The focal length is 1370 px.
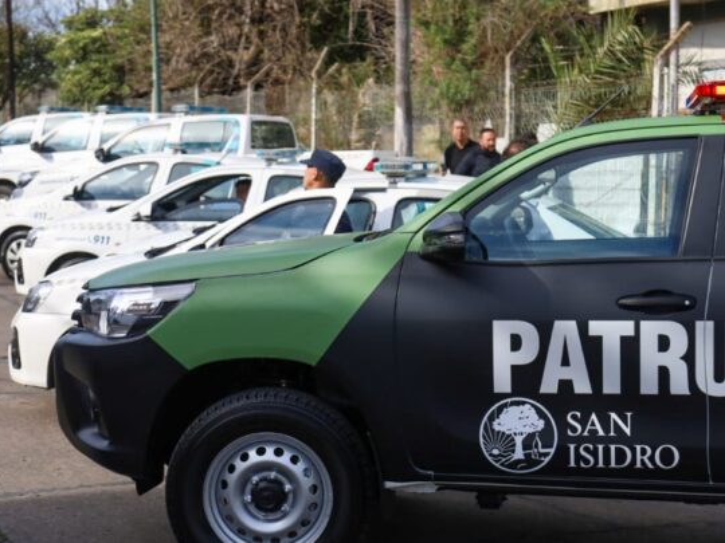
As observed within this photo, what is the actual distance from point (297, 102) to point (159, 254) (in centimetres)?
2033

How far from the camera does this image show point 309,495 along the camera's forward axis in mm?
5288

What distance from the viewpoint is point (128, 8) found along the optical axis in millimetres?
38913

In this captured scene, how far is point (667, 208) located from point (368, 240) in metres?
1.19

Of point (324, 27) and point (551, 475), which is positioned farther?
point (324, 27)

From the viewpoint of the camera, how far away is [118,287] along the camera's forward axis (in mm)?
5554

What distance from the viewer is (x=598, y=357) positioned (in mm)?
4965

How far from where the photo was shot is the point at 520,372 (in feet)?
16.5

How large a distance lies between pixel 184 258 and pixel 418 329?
1172 mm

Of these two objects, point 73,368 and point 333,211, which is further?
point 333,211

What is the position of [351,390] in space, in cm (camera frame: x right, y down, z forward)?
(-4, 45, 520)

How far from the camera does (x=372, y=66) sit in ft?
103

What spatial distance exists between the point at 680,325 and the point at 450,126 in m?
17.3

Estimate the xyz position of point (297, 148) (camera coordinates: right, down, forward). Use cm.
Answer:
(-95, -180, 2003)

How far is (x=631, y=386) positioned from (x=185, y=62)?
3063 cm

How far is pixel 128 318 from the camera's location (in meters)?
5.47

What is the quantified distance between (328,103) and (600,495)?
2185 centimetres

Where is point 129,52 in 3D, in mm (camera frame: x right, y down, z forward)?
(-6452, -6066, 38251)

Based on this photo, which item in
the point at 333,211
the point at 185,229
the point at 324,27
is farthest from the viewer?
the point at 324,27

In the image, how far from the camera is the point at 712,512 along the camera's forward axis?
258 inches

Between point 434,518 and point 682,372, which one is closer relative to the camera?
point 682,372

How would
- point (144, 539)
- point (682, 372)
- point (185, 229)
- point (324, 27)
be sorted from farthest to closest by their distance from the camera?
point (324, 27)
point (185, 229)
point (144, 539)
point (682, 372)

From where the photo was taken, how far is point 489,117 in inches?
791
